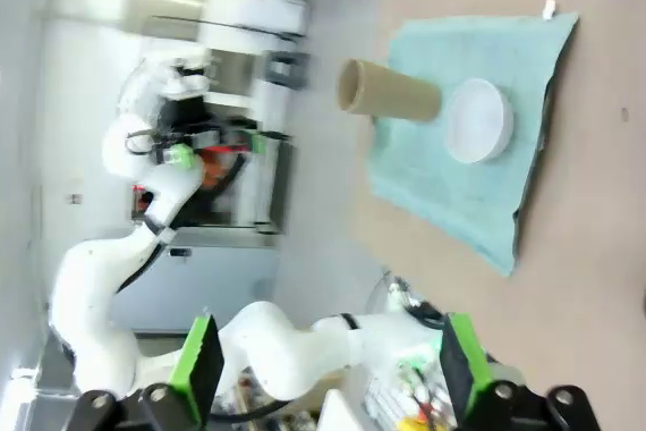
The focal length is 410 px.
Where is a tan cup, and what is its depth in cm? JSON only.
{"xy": [373, 90], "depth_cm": 58.7}
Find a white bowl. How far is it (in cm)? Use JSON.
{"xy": [479, 126], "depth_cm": 53.0}
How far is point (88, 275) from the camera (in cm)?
61.7
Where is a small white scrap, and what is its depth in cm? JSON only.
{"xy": [550, 7], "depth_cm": 42.3}
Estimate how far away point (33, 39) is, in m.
2.68
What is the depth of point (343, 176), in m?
2.89
